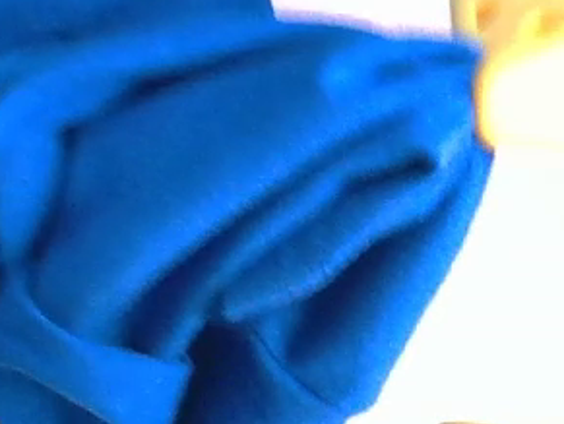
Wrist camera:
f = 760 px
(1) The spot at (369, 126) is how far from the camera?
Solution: It's about 121 mm away.
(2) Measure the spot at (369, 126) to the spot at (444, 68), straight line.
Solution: Close to 16 mm.
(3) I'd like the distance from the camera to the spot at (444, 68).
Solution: The spot at (444, 68) sits about 123 mm away.
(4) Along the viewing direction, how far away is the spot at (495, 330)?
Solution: It's about 444 mm away.
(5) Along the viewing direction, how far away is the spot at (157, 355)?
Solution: 142 mm.
